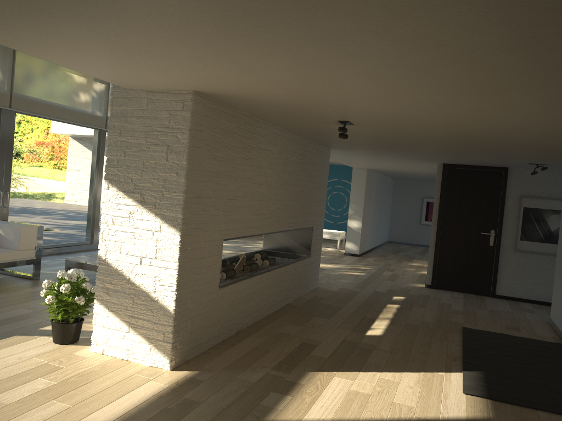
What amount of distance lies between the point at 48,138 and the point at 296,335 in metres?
5.08

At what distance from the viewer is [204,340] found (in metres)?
3.81

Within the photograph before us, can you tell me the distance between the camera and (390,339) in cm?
465

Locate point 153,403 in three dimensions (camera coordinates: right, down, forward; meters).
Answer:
(-0.75, 1.18, 2.88)

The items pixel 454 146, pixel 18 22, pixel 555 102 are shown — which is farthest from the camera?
pixel 454 146

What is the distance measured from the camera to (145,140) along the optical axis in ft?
11.3

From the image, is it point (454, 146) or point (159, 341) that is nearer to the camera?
point (159, 341)

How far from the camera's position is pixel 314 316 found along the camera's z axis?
5229 mm

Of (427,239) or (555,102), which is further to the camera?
(427,239)

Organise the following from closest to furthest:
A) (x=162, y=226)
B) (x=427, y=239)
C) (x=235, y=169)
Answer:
(x=162, y=226) → (x=235, y=169) → (x=427, y=239)

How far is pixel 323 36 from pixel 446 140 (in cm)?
315

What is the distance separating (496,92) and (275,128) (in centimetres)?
250

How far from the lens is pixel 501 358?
14.2 ft

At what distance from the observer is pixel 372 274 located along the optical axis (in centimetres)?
840

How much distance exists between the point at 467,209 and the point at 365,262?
9.56 ft

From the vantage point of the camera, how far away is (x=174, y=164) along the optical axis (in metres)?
3.38

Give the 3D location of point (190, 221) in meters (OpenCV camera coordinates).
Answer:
(-0.64, 0.12, 3.46)

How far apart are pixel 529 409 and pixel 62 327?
133 inches

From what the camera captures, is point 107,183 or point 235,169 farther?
point 235,169

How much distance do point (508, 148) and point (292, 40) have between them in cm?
374

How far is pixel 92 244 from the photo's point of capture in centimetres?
833

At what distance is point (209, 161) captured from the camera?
143 inches

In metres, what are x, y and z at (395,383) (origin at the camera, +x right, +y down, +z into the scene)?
(0.83, 1.30, 3.53)
